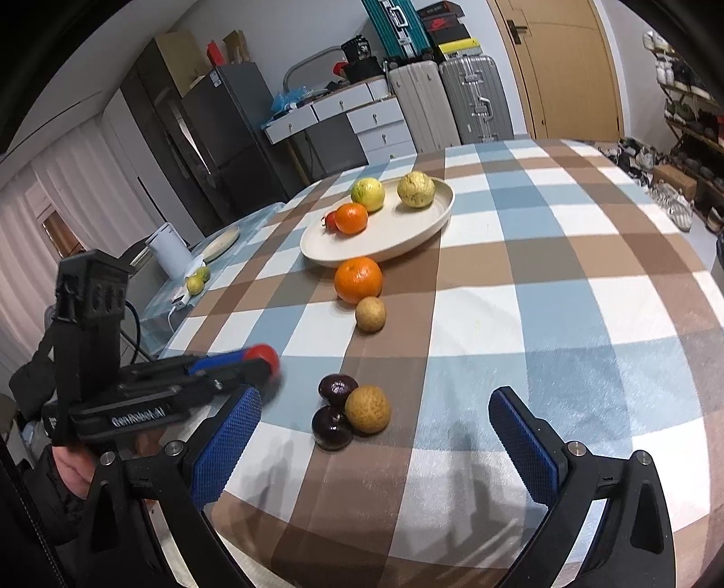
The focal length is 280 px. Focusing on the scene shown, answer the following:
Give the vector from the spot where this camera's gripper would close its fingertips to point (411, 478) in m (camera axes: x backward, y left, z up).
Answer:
(-0.001, -0.018, -0.053)

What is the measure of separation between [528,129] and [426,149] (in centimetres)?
95.2

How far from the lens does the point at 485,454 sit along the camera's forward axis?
0.125 meters

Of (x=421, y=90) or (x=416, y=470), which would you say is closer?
(x=416, y=470)

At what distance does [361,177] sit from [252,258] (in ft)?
0.954

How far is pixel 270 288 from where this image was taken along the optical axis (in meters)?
0.332

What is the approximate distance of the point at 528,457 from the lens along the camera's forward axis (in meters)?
0.073

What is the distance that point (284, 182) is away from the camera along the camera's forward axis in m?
1.929

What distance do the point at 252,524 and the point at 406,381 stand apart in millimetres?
147

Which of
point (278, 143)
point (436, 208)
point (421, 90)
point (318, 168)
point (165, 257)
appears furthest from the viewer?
point (318, 168)

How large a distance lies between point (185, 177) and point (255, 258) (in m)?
2.629

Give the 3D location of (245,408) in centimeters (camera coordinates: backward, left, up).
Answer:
(-9.7, 5.1, -3.8)

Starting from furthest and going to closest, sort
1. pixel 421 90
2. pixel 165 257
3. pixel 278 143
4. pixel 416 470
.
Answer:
pixel 278 143 > pixel 421 90 > pixel 165 257 > pixel 416 470

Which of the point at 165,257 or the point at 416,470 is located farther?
the point at 165,257

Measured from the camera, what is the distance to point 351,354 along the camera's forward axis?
8.22 inches

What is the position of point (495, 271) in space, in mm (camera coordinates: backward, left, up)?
(-214, -101, 34)

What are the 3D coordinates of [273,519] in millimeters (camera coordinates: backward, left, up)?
(-132, 65, -131)

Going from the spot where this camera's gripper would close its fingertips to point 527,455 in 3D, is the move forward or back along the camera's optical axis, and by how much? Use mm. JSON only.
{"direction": "back", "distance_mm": 56}

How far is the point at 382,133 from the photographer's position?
59.61 inches

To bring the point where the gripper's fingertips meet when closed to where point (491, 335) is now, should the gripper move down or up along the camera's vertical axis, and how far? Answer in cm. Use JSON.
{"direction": "up", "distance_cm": 2.1}

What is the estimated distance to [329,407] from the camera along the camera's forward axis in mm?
159

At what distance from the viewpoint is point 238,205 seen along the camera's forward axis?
2157 millimetres

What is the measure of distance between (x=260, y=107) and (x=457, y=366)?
2383 millimetres

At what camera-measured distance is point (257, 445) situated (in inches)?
6.95

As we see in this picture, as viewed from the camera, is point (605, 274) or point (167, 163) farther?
point (167, 163)

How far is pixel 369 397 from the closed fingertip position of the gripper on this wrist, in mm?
20

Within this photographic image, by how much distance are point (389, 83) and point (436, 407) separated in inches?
72.61
